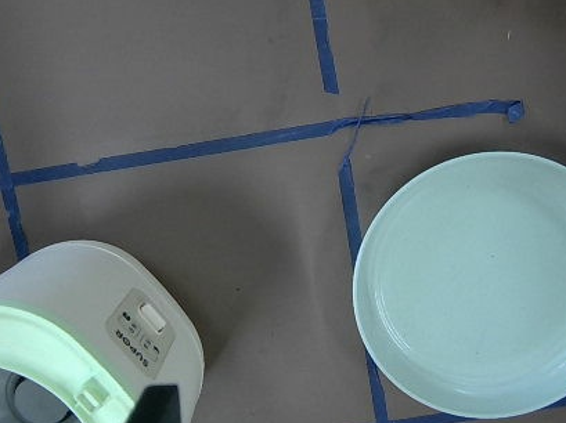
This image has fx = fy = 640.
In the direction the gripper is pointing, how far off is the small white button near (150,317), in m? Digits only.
0.237

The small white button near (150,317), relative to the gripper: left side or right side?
left

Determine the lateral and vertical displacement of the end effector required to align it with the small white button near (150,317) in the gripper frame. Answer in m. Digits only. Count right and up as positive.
(-0.122, -0.060)

